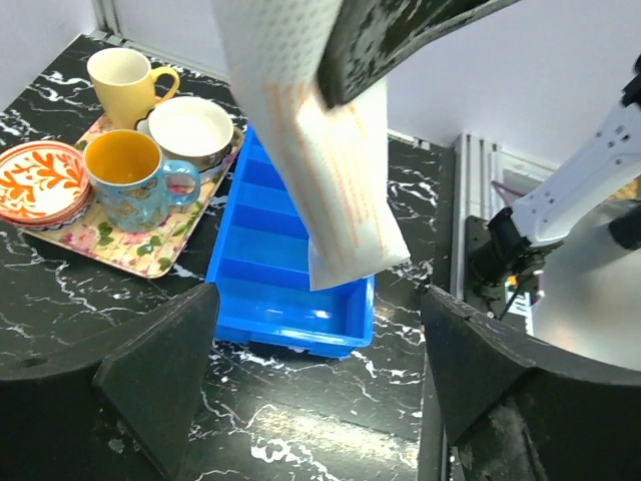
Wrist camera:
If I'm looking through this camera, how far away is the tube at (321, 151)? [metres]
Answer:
About 0.085 m.
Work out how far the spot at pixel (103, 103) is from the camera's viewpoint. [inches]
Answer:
About 22.0 in.
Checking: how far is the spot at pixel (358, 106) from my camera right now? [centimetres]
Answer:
About 8.4 cm.
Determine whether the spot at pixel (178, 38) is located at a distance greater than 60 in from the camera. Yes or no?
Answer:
No.
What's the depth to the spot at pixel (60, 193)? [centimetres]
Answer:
About 50.9 cm.
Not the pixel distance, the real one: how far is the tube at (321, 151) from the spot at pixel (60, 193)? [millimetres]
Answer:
About 548 mm.
